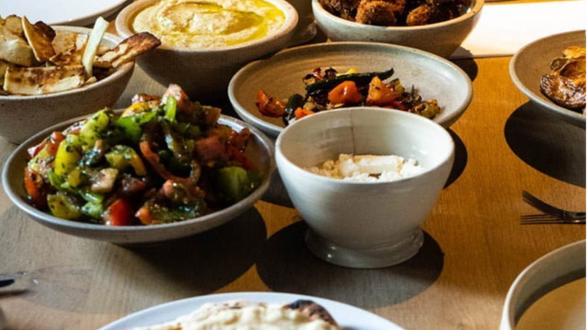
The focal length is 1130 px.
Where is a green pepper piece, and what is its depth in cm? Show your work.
Position in the image: (349, 78)
Edge pixels: (305, 88), (394, 72)
Apparent size = sqrt((394 - 305)**2 + (88 - 72)**2) = 90 px
Physical size ~ 7.7 cm
Depth = focal length * physical size / apparent size = 1130 * 7.7 / 90 = 96.7 cm
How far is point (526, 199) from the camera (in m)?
0.856
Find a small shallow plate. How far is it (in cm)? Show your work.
Position in the image: (193, 305)
Edge pixels: (101, 329), (402, 329)
Apparent size = 402 - 101 = 301 px
Physical size ~ 18.4 cm
Depth = focal length * physical size / apparent size = 1130 * 18.4 / 301 = 69.1 cm
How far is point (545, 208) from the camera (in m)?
0.836
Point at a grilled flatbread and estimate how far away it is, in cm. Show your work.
Position in the image: (260, 319)
Edge pixels: (142, 328), (328, 315)
Apparent size = sqrt((328 - 142)**2 + (328 - 315)**2) = 186 px
Physical size ~ 10.8 cm
Depth = focal length * physical size / apparent size = 1130 * 10.8 / 186 = 65.6 cm
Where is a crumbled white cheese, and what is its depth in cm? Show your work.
Position in the image: (368, 168)
Edge pixels: (306, 169), (423, 168)
Apparent size = sqrt((423 - 306)**2 + (169 - 168)**2) = 117 px
Physical size ~ 8.3 cm
Depth = focal length * physical size / apparent size = 1130 * 8.3 / 117 = 80.2 cm
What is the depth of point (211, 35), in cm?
104.5
